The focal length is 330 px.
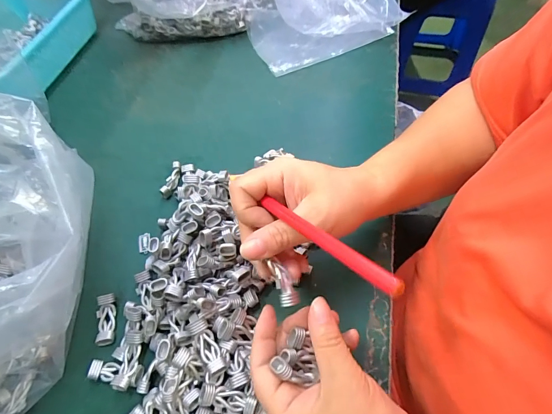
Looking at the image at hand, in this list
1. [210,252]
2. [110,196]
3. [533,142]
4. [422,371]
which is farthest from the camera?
[110,196]

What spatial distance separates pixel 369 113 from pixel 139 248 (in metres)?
0.325

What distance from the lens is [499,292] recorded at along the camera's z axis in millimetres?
191

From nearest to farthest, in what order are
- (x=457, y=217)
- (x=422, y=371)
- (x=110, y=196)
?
(x=457, y=217) → (x=422, y=371) → (x=110, y=196)

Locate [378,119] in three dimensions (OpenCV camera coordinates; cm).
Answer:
(13.2, -11.3, 42.1)

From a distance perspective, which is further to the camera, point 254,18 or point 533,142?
point 254,18

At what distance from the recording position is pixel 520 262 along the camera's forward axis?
0.599ft

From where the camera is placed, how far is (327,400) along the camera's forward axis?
188 mm

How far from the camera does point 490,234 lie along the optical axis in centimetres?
20.5

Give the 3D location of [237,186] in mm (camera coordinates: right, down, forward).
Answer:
(-27, -14, 227)

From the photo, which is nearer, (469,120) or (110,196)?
(469,120)

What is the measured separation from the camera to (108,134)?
1.426 feet

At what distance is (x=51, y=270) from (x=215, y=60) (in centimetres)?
39.4

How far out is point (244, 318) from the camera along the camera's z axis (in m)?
0.280

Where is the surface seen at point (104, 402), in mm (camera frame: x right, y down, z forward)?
(-142, 163, 272)

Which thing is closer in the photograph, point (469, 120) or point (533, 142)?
point (533, 142)

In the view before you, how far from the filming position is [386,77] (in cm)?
46.0

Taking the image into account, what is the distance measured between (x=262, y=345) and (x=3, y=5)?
68.4 centimetres

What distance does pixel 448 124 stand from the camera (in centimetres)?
29.0

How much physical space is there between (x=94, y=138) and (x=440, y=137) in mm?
406

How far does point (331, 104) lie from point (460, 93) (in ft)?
0.558

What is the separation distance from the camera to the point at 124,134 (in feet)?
1.435

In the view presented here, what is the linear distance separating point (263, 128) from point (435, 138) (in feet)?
0.710
